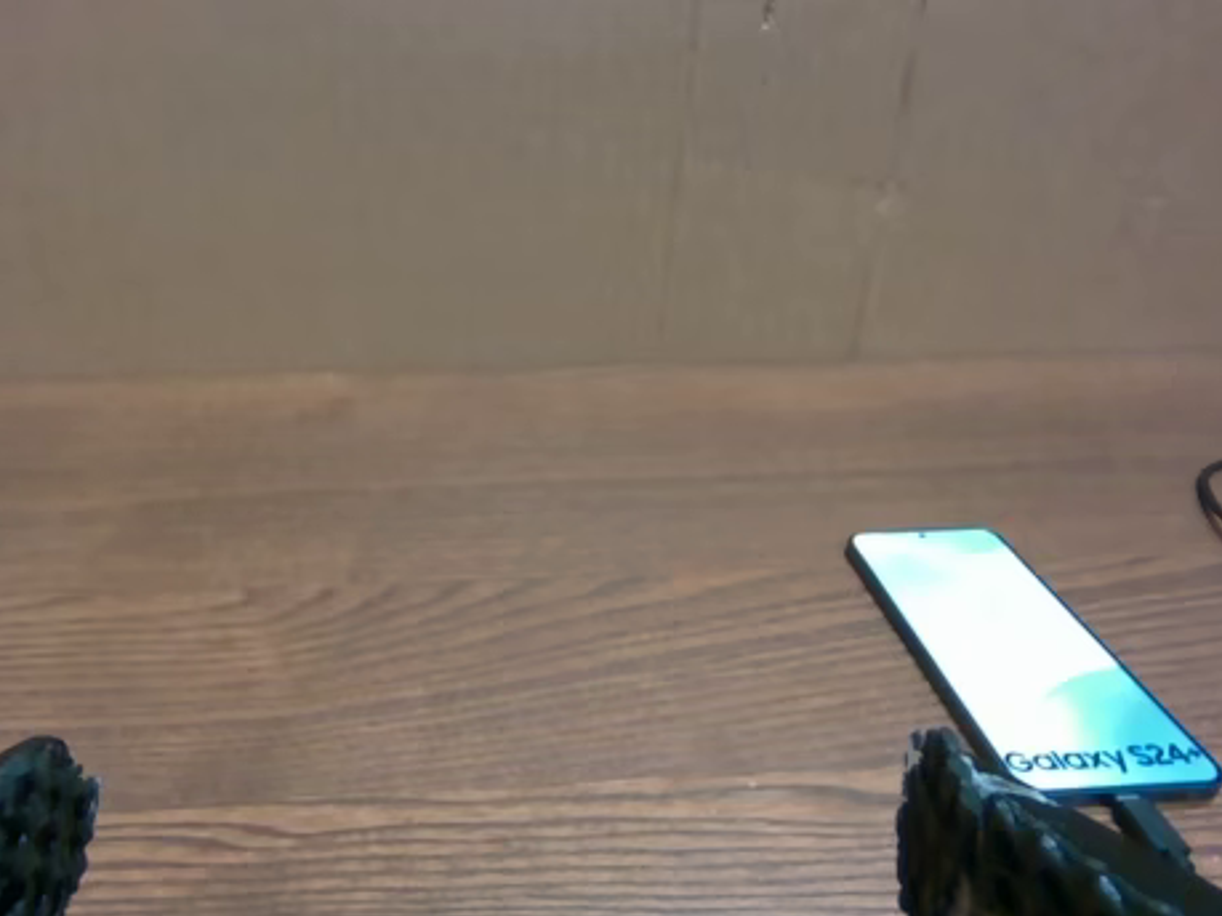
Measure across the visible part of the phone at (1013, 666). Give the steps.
Actual size ~ 15.4 cm
Endpoints: (886, 533), (1134, 793)
Apparent size = sqrt((1134 - 886)**2 + (793 - 533)**2) = 359 px
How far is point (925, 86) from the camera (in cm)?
55.4
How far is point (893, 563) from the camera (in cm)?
40.5
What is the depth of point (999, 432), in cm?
53.5
